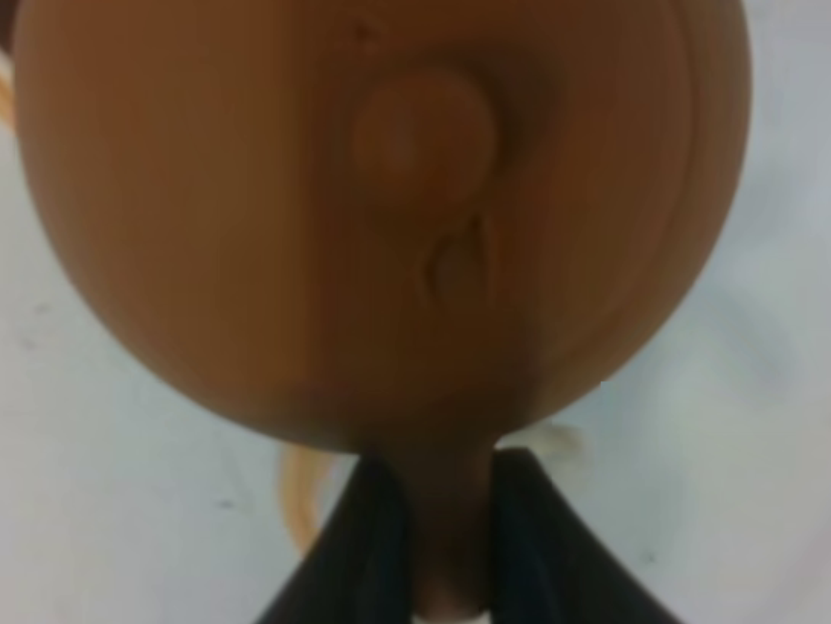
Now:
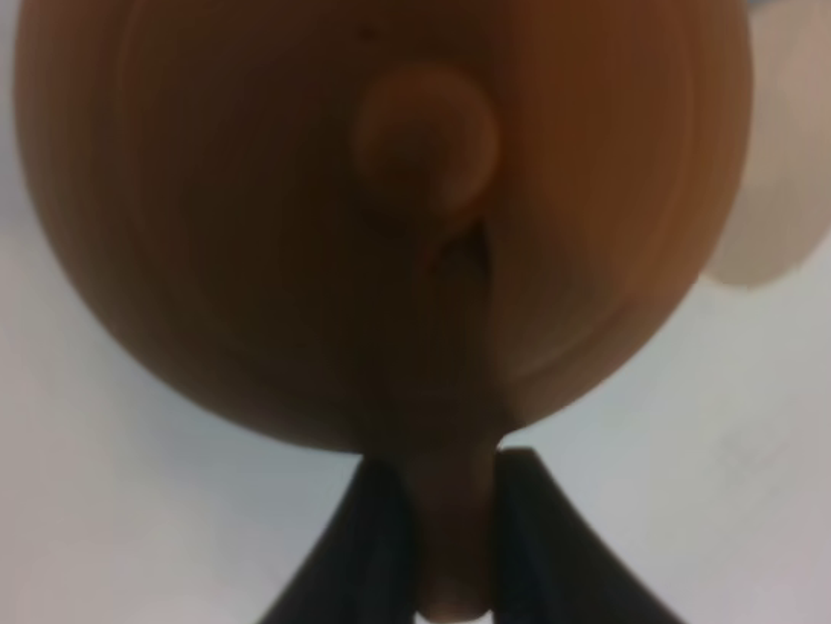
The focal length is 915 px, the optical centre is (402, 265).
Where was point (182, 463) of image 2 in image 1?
out of view
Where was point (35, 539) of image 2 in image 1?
out of view
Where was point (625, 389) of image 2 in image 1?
out of view
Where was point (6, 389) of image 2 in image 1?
out of view
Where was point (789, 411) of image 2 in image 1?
out of view
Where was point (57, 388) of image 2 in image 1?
out of view
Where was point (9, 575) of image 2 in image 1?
out of view
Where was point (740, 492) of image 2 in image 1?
out of view
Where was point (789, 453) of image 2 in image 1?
out of view
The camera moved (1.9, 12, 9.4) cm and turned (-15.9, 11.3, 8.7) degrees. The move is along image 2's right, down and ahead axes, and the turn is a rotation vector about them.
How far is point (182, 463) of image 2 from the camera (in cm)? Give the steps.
Same point in image 1: out of view, so can't triangulate
Depth by eye ≈ 26.4 cm
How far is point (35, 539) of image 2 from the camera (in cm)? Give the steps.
Same point in image 1: out of view, so can't triangulate
Depth by eye ≈ 24.8 cm
